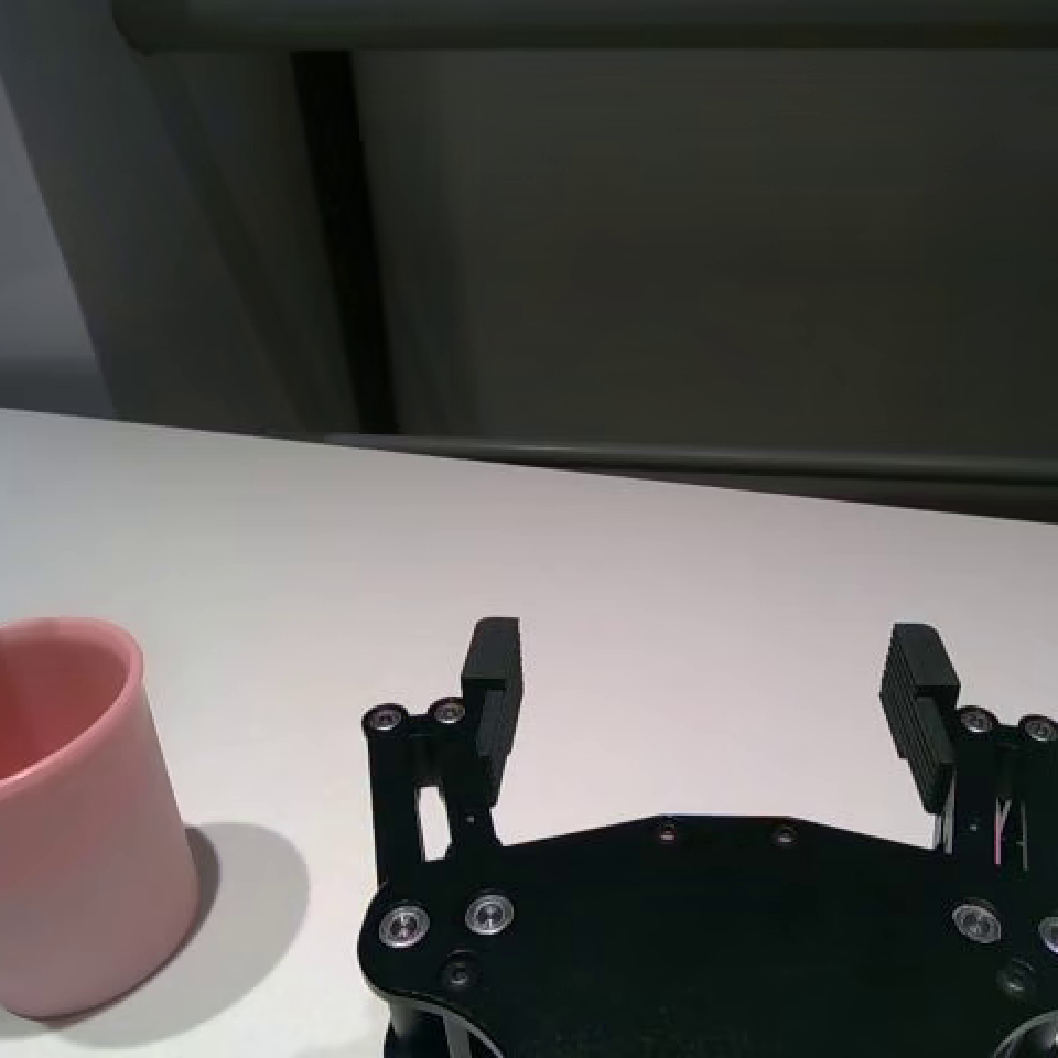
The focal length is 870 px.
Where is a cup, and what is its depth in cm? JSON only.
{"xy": [36, 814], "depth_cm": 18.7}
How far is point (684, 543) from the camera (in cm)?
42.3
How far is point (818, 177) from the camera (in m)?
0.829
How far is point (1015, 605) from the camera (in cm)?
37.6
